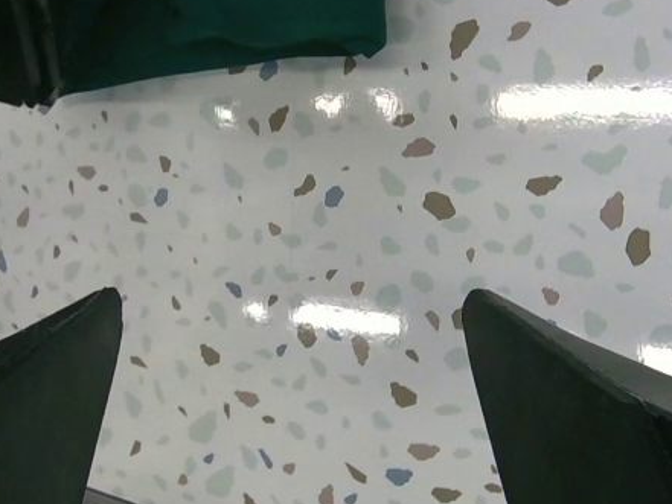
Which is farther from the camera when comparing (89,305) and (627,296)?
(627,296)

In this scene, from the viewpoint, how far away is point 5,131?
0.519 metres

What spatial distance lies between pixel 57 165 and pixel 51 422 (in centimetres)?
44.9

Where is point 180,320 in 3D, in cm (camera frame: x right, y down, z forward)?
(-12.2, 5.4, 46.6)

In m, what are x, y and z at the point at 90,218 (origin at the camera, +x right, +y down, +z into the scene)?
(-0.206, -0.028, 0.490)

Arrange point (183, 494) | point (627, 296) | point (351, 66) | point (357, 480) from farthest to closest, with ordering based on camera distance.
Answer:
point (183, 494)
point (357, 480)
point (351, 66)
point (627, 296)

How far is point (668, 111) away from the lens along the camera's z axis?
32.7 cm

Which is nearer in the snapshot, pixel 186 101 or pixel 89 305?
pixel 89 305

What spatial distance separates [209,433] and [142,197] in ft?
0.634

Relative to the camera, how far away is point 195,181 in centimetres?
44.6

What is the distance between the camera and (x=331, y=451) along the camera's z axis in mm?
428

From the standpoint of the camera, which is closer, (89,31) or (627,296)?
(627,296)

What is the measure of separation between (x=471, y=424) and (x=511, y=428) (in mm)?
282

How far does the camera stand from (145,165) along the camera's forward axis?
18.17 inches

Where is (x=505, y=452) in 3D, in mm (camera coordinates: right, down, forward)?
(34, 41, 125)

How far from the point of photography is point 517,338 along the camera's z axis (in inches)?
4.59

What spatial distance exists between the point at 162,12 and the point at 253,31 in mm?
69

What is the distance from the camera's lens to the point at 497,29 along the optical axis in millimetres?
353

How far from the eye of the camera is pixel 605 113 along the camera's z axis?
338 millimetres

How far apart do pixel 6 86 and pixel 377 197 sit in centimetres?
22.6

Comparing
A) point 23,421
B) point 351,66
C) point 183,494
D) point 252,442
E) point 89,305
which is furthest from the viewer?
point 183,494

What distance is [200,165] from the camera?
1.451 feet

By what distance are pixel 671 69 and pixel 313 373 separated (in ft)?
0.938
